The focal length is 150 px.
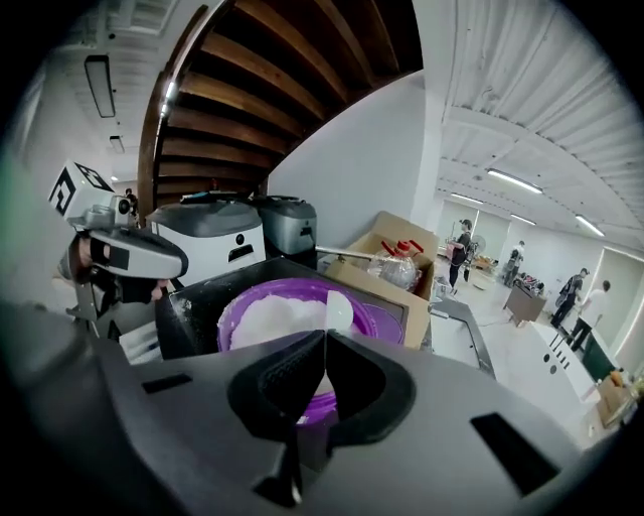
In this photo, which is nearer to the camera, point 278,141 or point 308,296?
point 308,296

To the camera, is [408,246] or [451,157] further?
[451,157]

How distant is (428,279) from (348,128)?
4.684 feet

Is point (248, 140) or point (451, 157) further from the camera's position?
point (451, 157)

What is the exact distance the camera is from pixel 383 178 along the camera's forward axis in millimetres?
1200

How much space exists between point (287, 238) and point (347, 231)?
0.63m

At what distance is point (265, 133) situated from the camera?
46.52 inches

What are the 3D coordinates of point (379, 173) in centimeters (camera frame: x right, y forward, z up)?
(47.4, 119.9, 71.5)

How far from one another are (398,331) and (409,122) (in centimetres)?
154.5

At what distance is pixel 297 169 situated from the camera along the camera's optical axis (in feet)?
5.01

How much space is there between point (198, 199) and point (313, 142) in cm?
126.9

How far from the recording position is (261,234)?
0.83m

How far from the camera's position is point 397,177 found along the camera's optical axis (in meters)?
1.15

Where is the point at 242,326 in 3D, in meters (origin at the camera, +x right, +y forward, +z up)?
(-0.100, 0.160, -0.084)

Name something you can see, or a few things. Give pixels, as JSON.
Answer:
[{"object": "white scoop", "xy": [337, 314]}]

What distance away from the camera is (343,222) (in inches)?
58.58

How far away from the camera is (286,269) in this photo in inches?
23.84

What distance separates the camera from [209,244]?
1.748 ft
